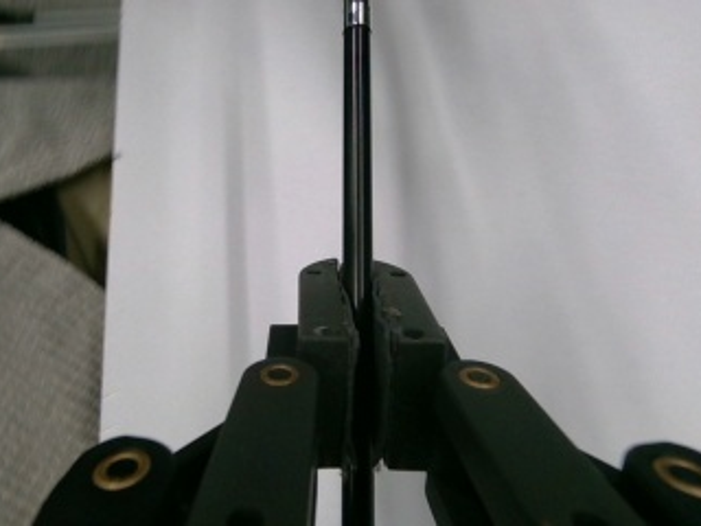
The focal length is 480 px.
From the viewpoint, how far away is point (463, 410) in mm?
64

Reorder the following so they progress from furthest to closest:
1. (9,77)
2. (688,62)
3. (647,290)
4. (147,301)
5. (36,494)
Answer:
(9,77) → (688,62) → (36,494) → (647,290) → (147,301)

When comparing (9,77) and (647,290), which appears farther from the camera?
(9,77)

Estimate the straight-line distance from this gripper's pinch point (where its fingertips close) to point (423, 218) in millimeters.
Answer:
81

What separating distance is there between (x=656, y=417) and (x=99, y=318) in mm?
247

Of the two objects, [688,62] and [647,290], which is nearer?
[647,290]

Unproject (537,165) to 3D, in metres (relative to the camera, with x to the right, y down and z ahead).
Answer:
(0.075, -0.040, 0.201)

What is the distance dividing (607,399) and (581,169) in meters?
0.09

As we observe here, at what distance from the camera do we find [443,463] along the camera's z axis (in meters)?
0.07

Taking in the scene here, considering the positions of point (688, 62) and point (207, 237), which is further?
point (688, 62)

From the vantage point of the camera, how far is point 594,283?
0.589 ft

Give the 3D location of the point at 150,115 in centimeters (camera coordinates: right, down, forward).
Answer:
(-8.5, -6.3, 19.3)

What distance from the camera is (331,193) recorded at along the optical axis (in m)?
0.18

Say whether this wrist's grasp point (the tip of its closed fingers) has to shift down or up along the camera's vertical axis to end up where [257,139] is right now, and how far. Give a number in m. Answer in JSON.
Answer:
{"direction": "up", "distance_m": 0.058}

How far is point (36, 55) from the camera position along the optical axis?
0.96 metres

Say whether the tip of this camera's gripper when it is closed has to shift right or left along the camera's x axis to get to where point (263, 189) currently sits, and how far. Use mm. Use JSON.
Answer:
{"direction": "left", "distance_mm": 32}

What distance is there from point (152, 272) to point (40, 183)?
0.16 m

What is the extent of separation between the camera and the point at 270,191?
18.3 centimetres

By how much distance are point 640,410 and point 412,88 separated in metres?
0.15

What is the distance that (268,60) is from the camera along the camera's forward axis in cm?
21.3

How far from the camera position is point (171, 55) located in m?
0.21

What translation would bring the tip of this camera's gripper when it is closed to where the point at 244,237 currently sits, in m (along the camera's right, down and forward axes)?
(-0.037, -0.016, 0.061)

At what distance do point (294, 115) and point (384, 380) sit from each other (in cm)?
15.1

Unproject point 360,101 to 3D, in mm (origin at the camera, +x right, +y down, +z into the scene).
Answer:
(2, -33, 99)

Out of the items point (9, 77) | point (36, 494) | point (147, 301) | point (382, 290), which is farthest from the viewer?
point (9, 77)

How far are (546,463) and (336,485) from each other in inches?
3.44

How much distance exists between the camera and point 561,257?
0.18m
